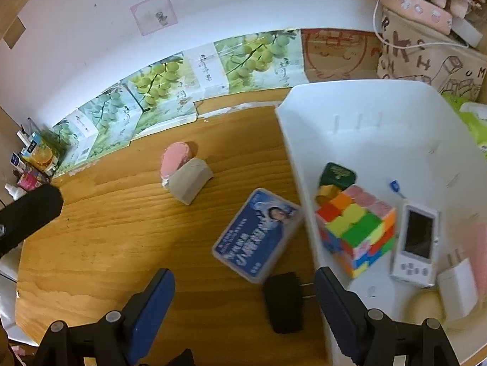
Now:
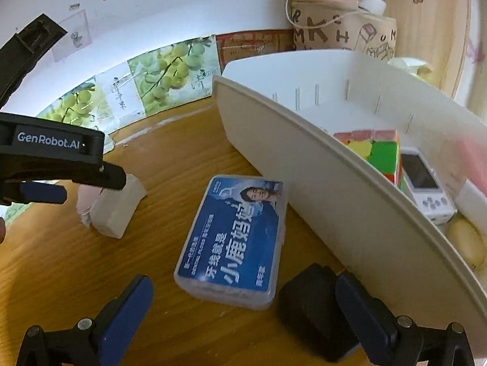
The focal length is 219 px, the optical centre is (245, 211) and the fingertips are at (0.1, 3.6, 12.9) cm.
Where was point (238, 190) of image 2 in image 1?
[267, 206]
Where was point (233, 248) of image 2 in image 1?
[248, 246]
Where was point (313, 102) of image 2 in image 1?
[375, 126]
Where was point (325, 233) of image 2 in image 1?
[311, 255]
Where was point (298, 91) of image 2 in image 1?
[361, 116]
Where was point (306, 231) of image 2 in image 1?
[306, 246]
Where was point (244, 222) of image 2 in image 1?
[262, 232]
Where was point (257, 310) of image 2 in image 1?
[251, 283]
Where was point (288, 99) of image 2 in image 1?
[350, 122]
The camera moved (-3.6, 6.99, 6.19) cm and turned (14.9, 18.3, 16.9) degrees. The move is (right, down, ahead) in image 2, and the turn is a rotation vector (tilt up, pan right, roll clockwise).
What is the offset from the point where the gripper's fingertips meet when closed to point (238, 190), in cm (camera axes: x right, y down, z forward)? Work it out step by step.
Match in image 1: (267, 206)
Lens distortion: small
Without the rotation = (267, 206) rotated by (-14.9, -18.3, -16.9) degrees = (203, 268)
Disparity in y = 268 - 190 = 78 px
Pixels from centre = 268 - 211 = 57 px
Depth = (focal length × move down - pixels from centre × move ahead) / disparity = (219 × 6.99 - 57 × 6.19) / 78 = (1530.81 - 352.83) / 78 = 1177.98 / 78 = 15.1 cm
Right of the camera = (x - centre x) × depth / focal length = (238 - 245) × 15.1 / 219 = -0.5 cm
Down from the camera = (y - centre y) × depth / focal length = (190 - 211) × 15.1 / 219 = -1.4 cm
Offset = (right, down, depth) - fingertips = (-0.5, -1.4, 15.1) - (0.1, 3.6, 12.9) = (-0.6, -5.0, 2.2) cm
Between the fingers? no
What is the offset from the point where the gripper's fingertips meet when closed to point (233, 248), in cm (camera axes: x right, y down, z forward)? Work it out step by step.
Match in image 1: (248, 246)
Lens distortion: small
Without the rotation = (248, 246) rotated by (-14.9, -18.3, -16.9) degrees = (195, 319)
Disparity in y = 319 - 248 = 71 px
Pixels from centre = 319 - 211 = 108 px
Depth = (focal length × move down - pixels from centre × move ahead) / disparity = (219 × 6.99 - 108 × 6.19) / 71 = (1530.81 - 668.52) / 71 = 862.29 / 71 = 12.1 cm
Right of the camera = (x - centre x) × depth / focal length = (233 - 245) × 12.1 / 219 = -0.7 cm
Down from the camera = (y - centre y) × depth / focal length = (248 - 211) × 12.1 / 219 = 2.0 cm
Offset = (right, down, depth) - fingertips = (-0.7, 2.0, 12.1) - (0.1, 3.6, 12.9) = (-0.8, -1.6, -0.8) cm
Between the fingers? maybe
